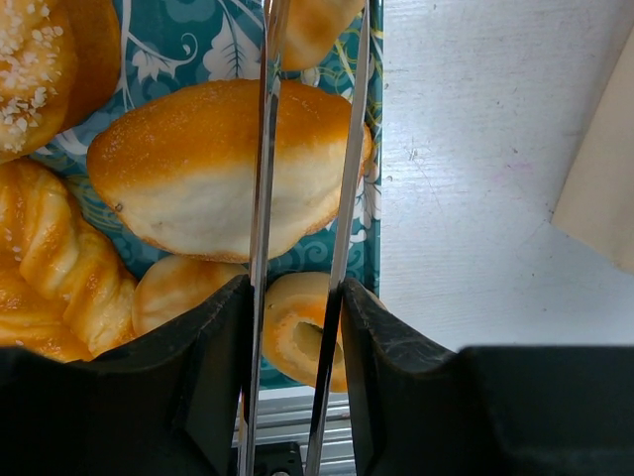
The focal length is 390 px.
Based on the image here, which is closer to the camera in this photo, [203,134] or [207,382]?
[207,382]

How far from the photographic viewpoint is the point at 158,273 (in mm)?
224

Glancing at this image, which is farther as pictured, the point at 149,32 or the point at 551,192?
the point at 551,192

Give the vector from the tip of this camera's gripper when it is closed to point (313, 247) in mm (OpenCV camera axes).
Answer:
(8, -13, 114)

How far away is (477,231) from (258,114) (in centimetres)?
17.9

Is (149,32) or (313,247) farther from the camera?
(313,247)

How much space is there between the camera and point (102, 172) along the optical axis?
0.192m

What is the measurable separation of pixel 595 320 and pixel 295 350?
25.5cm

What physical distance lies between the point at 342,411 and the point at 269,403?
6.8 centimetres

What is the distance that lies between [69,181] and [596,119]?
323mm

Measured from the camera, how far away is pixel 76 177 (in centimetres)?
23.0

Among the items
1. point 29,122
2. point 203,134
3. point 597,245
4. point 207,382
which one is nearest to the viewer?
point 207,382

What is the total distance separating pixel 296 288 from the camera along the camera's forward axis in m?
0.241

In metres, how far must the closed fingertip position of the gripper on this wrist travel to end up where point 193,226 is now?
0.069

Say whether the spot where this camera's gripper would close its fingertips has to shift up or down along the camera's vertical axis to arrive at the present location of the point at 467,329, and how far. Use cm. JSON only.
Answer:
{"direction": "down", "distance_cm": 5.4}

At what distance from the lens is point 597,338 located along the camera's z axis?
0.328 m

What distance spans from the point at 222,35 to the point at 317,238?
132mm

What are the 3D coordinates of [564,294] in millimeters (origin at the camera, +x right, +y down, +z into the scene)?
(201, 41, 304)

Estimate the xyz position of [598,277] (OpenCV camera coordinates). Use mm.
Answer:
(224, 27, 298)

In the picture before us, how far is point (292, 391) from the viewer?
331 millimetres

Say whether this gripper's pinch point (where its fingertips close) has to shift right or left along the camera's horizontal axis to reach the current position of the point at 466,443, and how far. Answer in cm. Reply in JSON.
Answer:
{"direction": "right", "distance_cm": 2.0}

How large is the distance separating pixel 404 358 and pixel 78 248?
0.704 feet

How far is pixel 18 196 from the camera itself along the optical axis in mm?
203

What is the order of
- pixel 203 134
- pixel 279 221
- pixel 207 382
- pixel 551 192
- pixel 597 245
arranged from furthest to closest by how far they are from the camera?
pixel 551 192, pixel 597 245, pixel 279 221, pixel 203 134, pixel 207 382

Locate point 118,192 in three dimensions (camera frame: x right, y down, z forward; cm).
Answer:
(-9.4, -2.4, 19.0)

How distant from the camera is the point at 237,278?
0.454 ft

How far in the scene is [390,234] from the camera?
269 mm
